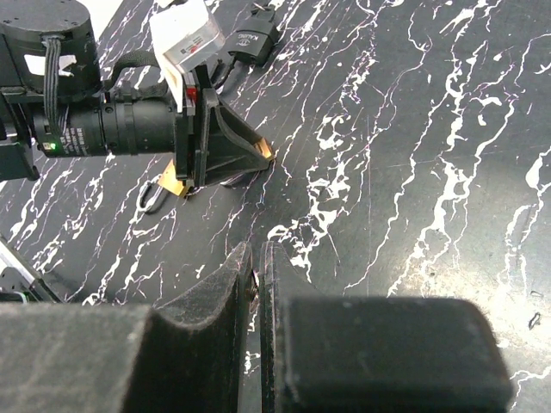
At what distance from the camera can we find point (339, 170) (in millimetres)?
341

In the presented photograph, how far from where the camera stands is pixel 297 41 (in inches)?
16.85

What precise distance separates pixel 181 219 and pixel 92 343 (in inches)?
15.33

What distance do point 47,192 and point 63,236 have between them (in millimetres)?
109

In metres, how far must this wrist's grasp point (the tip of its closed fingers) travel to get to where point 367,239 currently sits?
0.18

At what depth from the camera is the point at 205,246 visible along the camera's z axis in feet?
1.24

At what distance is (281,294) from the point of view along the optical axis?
8.4 centimetres

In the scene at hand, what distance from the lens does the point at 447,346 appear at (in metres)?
0.03

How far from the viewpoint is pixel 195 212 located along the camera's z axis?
0.40m

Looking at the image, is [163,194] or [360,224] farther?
[163,194]

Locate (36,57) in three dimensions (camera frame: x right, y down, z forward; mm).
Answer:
(-155, -99, 217)

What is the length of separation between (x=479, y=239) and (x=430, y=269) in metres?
0.04

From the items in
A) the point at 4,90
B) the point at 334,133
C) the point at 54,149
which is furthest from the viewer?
the point at 334,133

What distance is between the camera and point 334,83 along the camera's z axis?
1.250ft

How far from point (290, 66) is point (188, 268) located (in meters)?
0.27

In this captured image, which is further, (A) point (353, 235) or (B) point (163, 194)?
(B) point (163, 194)

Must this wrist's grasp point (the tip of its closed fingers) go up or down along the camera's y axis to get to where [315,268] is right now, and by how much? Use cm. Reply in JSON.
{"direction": "down", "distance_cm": 3.8}

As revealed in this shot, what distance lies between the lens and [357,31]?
0.39 metres

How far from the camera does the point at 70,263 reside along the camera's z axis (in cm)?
46.9

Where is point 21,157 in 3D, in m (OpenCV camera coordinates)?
(-0.190, -0.039, 0.250)

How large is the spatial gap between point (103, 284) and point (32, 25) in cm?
31.2

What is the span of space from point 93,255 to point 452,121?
1.498 feet

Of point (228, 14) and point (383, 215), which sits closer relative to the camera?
point (383, 215)

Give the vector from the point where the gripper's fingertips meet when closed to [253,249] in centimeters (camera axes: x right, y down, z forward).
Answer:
(-1.5, 2.5, 20.2)

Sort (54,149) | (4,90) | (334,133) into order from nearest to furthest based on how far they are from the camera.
(4,90), (54,149), (334,133)

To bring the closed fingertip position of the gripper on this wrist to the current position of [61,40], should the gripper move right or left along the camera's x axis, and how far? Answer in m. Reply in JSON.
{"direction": "left", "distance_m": 0.129}

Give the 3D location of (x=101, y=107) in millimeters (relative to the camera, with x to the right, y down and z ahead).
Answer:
(-141, -82, 270)
